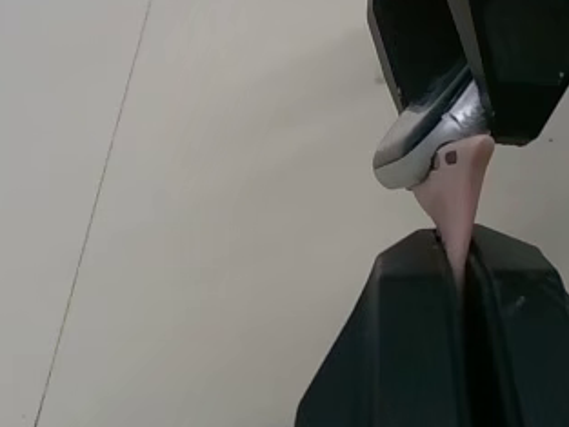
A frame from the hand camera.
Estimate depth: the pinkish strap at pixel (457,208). About 3.4 in
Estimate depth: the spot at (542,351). About 2.6 in
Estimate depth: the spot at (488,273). About 3.0 in
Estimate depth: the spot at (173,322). About 10.4 in
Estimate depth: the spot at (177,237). About 11.5 in
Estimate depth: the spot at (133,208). About 12.8 in
